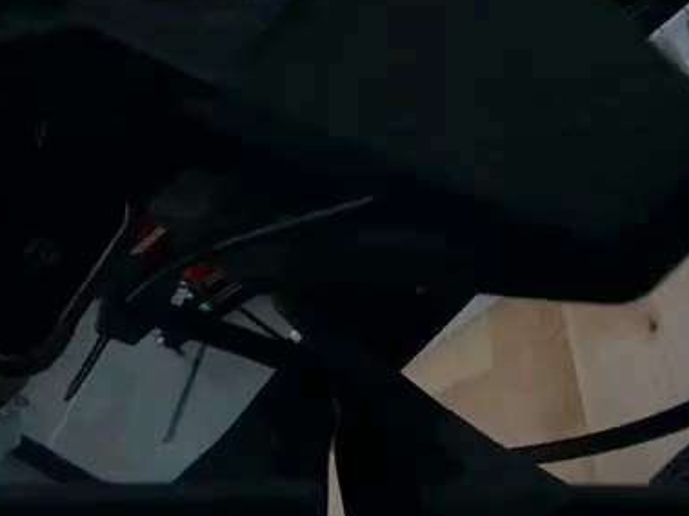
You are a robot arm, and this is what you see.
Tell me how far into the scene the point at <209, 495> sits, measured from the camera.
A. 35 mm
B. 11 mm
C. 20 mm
A.

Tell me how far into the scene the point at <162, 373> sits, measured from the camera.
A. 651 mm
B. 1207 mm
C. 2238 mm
C.

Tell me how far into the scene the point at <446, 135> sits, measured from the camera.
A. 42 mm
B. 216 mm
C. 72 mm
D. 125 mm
A.

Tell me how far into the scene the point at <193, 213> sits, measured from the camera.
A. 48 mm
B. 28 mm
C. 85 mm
C.

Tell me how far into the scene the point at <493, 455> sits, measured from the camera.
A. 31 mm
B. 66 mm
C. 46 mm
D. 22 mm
B.

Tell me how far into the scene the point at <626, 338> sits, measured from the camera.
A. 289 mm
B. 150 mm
A.

